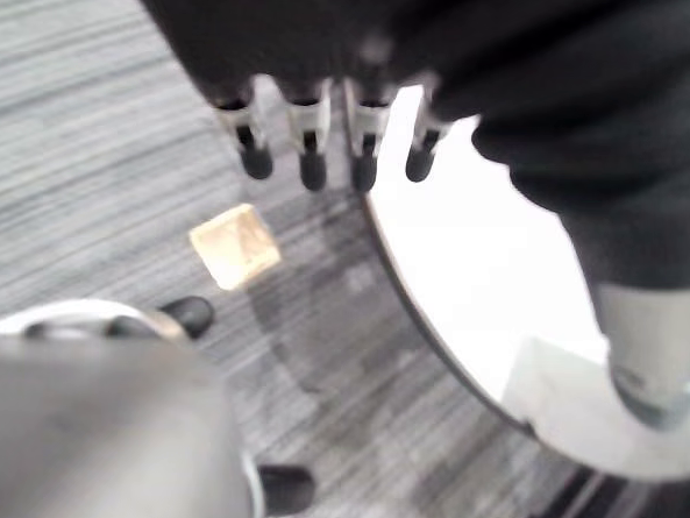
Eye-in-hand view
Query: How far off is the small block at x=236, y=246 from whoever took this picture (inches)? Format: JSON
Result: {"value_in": 22.9}
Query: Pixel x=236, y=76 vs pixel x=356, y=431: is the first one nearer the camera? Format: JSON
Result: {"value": true}
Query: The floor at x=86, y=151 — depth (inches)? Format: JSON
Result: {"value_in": 21.2}
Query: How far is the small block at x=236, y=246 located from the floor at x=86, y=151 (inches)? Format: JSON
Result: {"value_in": 10.1}
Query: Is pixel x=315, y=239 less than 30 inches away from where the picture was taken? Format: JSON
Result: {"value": true}
